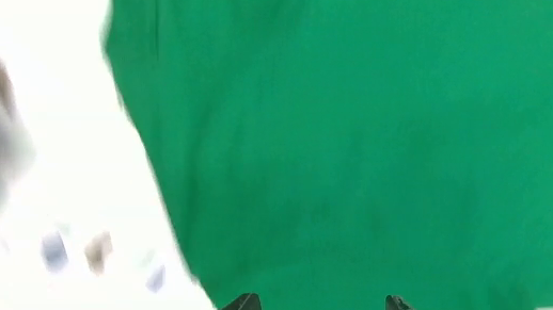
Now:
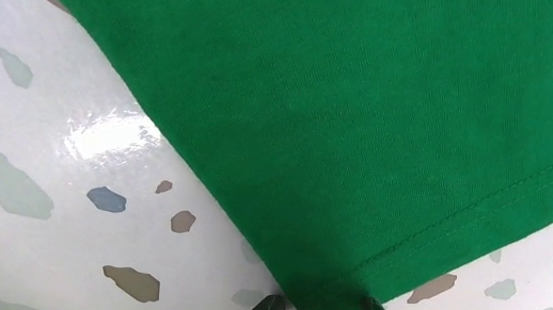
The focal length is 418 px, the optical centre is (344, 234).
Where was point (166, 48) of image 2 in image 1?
out of view
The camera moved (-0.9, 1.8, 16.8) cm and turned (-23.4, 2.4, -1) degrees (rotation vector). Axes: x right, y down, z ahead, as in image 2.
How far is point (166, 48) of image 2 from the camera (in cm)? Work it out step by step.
Match in image 1: out of view, so can't triangulate
Depth ≈ 9.7 cm
